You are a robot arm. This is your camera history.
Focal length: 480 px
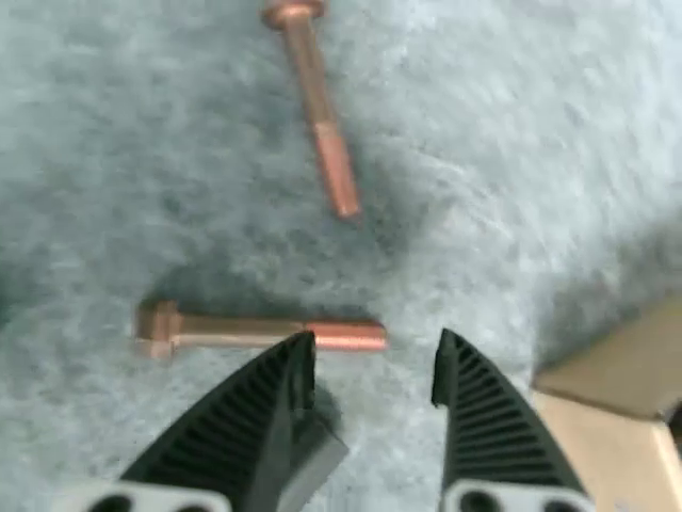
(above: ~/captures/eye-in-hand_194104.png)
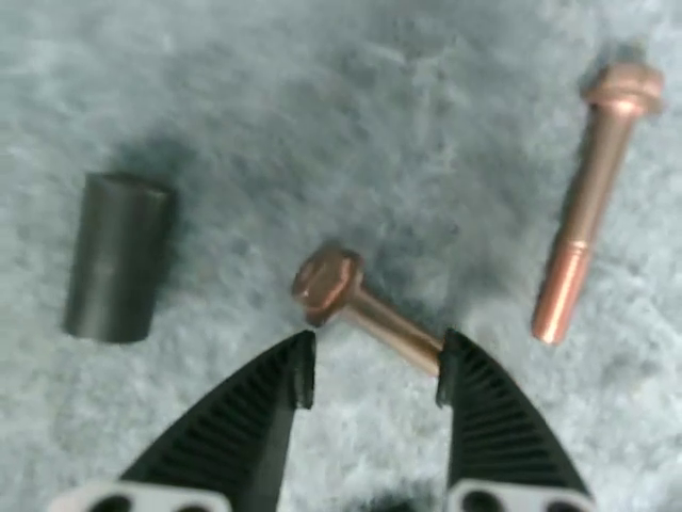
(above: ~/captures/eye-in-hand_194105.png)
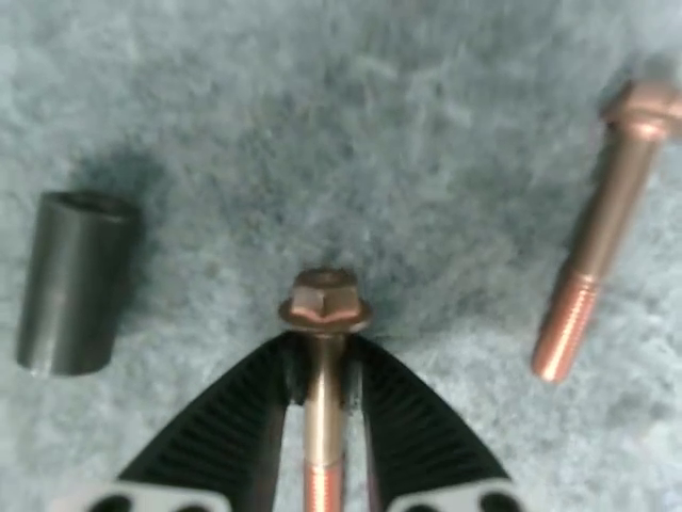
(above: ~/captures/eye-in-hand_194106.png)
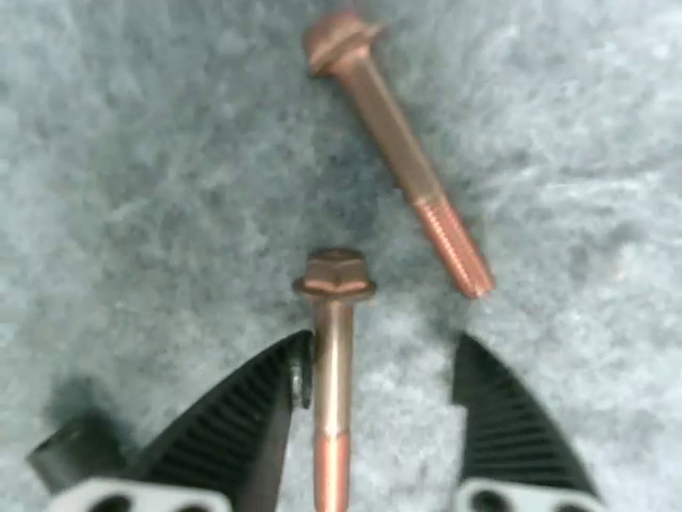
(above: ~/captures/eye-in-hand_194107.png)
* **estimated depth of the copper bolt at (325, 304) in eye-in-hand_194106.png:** 0.11 m
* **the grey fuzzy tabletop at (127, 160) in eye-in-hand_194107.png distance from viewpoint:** 0.11 m
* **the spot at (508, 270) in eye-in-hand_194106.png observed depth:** 0.14 m
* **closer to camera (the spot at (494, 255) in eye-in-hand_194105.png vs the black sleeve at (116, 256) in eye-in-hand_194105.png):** the black sleeve at (116, 256) in eye-in-hand_194105.png
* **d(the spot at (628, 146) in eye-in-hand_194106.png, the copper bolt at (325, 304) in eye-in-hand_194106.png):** 0.09 m
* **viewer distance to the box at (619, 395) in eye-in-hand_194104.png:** 0.15 m
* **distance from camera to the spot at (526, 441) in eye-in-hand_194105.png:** 0.09 m
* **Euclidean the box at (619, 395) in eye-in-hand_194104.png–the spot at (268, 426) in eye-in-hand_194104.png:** 0.12 m
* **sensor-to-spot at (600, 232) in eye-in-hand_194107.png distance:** 0.12 m
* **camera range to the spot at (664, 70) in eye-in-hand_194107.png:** 0.11 m
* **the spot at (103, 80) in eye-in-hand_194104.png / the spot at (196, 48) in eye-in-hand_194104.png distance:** 0.03 m
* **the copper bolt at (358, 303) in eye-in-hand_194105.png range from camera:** 0.13 m
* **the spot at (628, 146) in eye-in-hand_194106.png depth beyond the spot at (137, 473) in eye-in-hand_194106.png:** 0.04 m
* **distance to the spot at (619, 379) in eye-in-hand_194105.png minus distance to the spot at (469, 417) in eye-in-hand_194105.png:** 0.06 m
